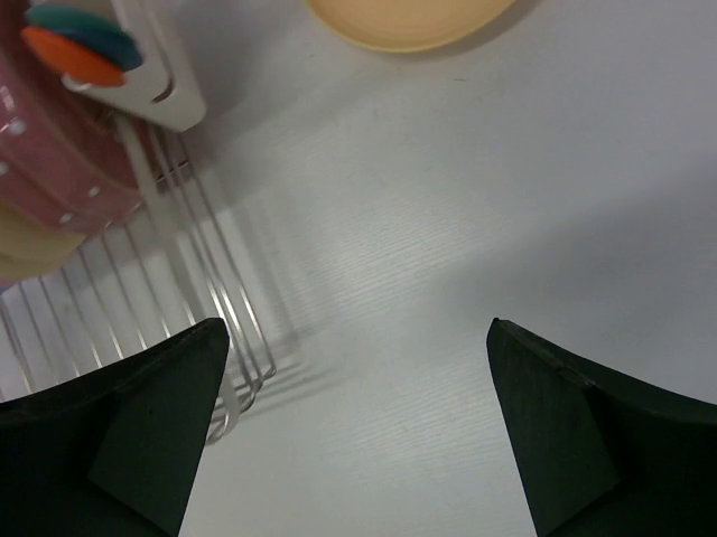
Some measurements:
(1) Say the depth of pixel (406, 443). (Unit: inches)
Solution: approx. 13.7 in
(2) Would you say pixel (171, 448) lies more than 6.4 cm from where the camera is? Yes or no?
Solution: yes
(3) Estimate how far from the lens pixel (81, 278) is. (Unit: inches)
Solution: approx. 17.3 in
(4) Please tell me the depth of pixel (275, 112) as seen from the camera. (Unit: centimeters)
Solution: approx. 36.5 cm
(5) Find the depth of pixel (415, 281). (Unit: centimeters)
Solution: approx. 33.8 cm
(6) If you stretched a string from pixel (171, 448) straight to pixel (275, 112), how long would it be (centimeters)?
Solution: approx. 31.1 cm
